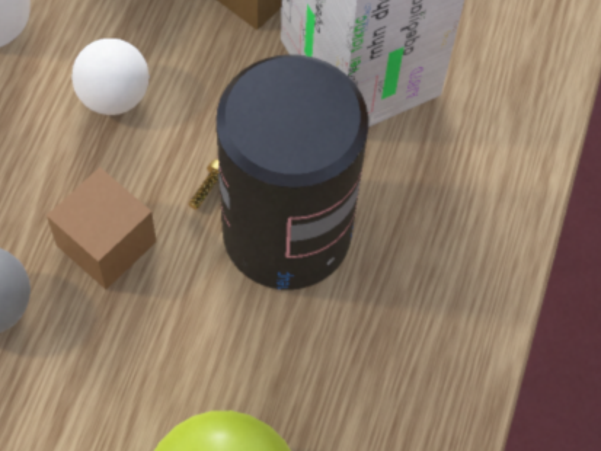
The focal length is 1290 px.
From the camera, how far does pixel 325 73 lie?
563 millimetres

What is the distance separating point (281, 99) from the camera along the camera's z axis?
0.56m

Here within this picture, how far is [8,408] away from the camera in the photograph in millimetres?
621

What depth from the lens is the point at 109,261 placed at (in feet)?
2.06

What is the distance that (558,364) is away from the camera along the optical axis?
1350 mm

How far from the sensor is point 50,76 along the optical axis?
700 mm

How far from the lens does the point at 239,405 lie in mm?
625
